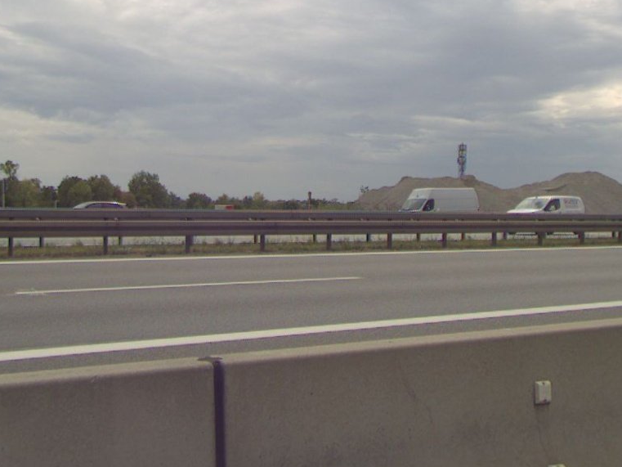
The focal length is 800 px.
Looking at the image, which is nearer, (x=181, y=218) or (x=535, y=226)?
(x=181, y=218)

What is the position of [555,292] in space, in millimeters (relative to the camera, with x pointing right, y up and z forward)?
(3487, -805, 12146)

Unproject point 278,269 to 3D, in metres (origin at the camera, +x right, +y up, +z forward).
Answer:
(-0.58, -0.58, 13.92)

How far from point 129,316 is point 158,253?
7.25 metres

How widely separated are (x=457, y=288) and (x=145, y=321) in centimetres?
548

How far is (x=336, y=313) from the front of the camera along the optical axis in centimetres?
942

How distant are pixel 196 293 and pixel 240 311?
1390 millimetres

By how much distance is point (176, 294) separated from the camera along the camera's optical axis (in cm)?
1033

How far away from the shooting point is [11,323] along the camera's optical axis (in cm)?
799

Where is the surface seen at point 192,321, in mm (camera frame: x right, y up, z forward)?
(-1268, -889, 8510)

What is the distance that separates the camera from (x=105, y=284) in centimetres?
1089

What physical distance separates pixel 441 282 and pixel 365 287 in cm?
156

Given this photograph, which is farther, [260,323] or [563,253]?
[563,253]

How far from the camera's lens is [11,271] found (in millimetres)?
12073

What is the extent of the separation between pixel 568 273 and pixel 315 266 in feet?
14.6

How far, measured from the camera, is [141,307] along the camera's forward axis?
914 cm

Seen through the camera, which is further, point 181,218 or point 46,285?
point 181,218

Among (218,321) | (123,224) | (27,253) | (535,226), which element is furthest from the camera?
(535,226)

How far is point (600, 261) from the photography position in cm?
1766

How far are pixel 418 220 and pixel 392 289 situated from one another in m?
10.3

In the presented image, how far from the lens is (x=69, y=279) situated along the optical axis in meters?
11.6

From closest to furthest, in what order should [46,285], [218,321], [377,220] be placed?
[218,321], [46,285], [377,220]

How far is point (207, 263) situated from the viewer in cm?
1398
